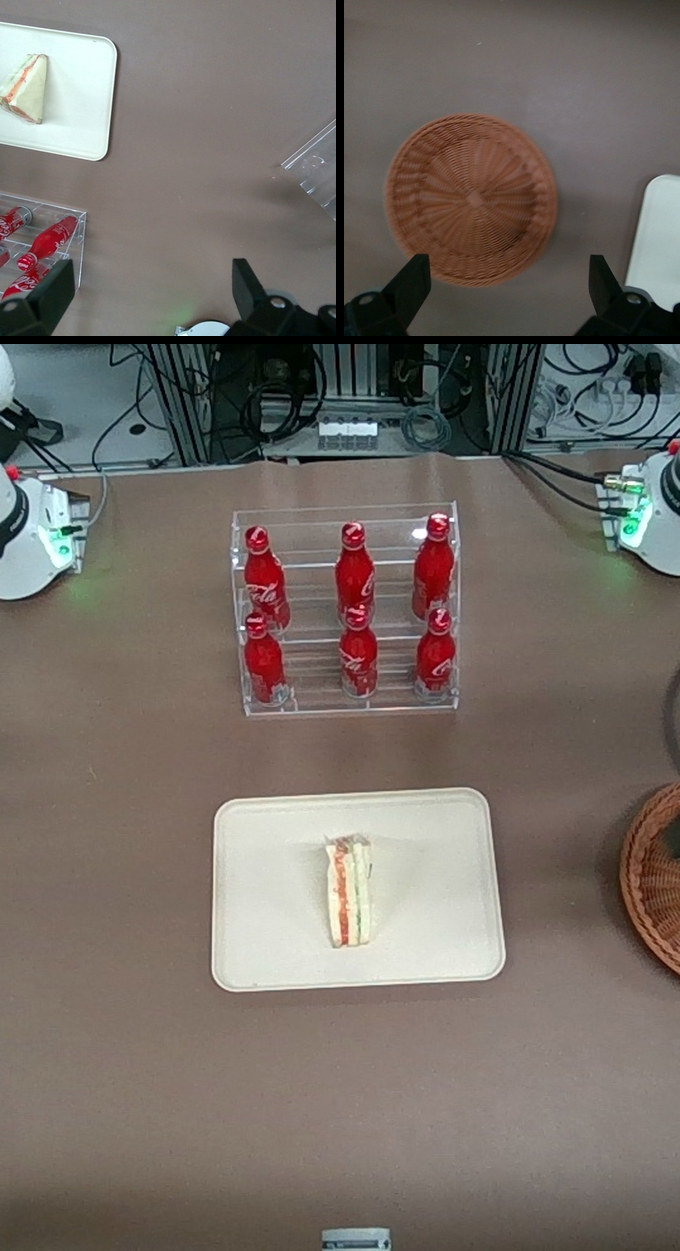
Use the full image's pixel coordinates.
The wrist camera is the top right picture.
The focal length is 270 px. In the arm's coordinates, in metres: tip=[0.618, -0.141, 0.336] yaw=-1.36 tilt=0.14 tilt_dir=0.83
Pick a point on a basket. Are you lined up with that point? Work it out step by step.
Basket: at (470, 200)
Going straight down, the gripper lands at: (538, 192)
Error right in the picture ≈ -0.124 m
Error up in the picture ≈ -0.015 m
Picture right, in the arm's axes = (cos(yaw), sin(yaw)) = (cos(-1.36), sin(-1.36)) = (0.209, -0.978)
Picture up, in the arm's axes = (-sin(yaw), cos(yaw)) = (0.978, 0.209)
Move = error right × picture right + error up × picture up = -0.124 × (0.209, -0.978) + (-0.015) × (0.978, 0.209) = (-0.041, 0.118) m
New position = tip + move = (0.618, -0.141) + (-0.041, 0.118) = (0.577, -0.023) m
Length of the move = √((-0.041)² + 0.118²) = 0.125 m
Lined up (within 0.02 m)? 0.125 ≥ 0.02, so no
